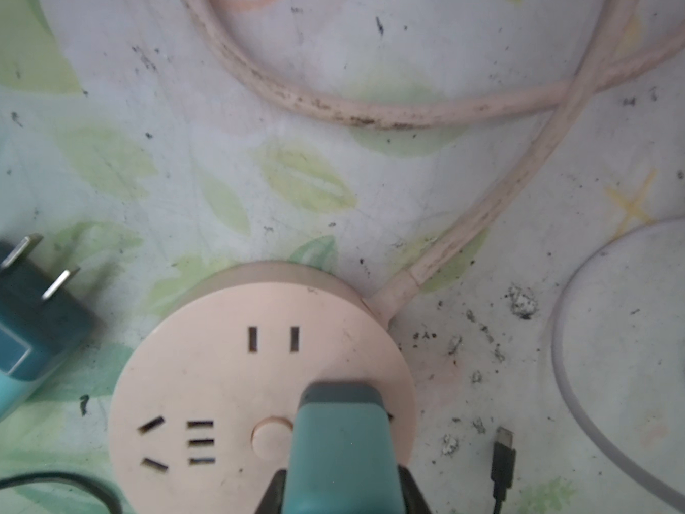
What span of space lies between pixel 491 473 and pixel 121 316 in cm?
17.2

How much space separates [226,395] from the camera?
9.6 cm

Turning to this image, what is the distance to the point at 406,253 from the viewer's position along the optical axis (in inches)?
5.37

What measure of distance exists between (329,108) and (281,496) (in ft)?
0.32

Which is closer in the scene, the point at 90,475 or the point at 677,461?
the point at 90,475

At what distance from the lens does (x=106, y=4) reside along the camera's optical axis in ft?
0.36

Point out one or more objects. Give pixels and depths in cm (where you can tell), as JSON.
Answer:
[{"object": "round pink socket", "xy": [233, 392], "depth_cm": 9.6}, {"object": "teal plug", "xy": [341, 445]}, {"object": "black USB-C lead", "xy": [502, 460], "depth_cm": 15.0}]

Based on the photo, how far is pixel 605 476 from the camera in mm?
174

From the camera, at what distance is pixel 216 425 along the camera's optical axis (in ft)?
0.32

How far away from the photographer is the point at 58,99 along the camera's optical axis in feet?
0.36

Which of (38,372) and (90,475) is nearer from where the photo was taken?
(38,372)

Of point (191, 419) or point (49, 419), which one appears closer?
point (191, 419)

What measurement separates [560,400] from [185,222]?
0.601ft

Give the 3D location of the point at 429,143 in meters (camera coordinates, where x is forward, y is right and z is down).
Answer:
(0.131, 0.033, -0.039)

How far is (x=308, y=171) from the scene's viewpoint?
126 mm

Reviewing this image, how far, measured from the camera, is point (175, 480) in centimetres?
9.9

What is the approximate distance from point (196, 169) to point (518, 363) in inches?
6.05

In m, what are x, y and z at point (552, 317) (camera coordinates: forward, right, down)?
(0.152, 0.095, 0.026)
